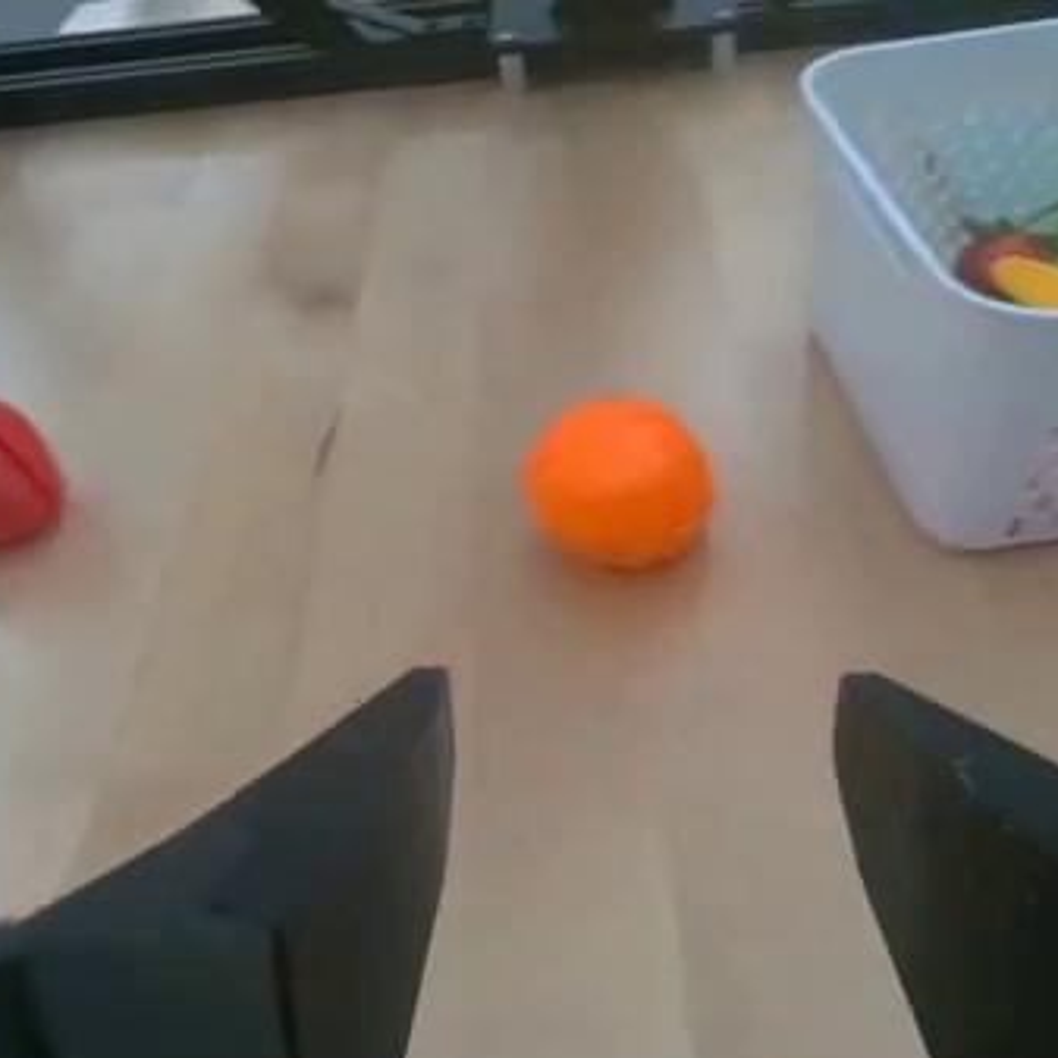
(1) Is the orange fruit located at column 613, row 472's width bigger than 100 mm? True or false?
Solution: false
(2) If I'm looking through this camera, how far away is the orange fruit located at column 613, row 472? In millimetres, please.
Solution: 274 mm
